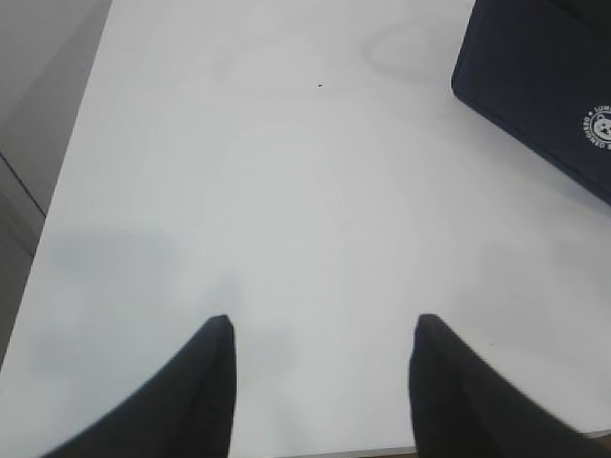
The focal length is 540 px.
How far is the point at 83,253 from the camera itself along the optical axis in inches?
15.55

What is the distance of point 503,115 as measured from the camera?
42.4 centimetres

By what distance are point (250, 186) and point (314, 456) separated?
0.668ft

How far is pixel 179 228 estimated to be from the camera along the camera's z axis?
1.320ft

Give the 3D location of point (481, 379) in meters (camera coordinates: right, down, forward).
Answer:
(0.029, 0.024, 0.089)

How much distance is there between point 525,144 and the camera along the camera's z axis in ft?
1.385

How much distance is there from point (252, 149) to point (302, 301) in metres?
0.150

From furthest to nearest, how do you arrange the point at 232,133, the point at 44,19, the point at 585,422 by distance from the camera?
1. the point at 44,19
2. the point at 232,133
3. the point at 585,422

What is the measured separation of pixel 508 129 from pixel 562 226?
3.74 inches

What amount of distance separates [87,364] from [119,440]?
29.6 centimetres

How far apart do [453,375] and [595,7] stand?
308 millimetres

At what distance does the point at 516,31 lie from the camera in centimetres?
37.0

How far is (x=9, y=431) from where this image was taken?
0.321 meters

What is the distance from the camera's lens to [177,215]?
0.410 metres

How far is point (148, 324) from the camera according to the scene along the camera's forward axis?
1.168 ft

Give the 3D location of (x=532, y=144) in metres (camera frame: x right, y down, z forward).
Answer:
(0.174, -0.065, 0.415)

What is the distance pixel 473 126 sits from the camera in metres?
0.442

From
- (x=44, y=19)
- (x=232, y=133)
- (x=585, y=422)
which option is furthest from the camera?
(x=44, y=19)

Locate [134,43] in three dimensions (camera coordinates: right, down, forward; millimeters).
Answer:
(-175, -190, 554)

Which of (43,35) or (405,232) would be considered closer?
(405,232)

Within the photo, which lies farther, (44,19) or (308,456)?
(44,19)

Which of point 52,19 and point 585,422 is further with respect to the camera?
point 52,19

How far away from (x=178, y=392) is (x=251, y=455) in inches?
9.31
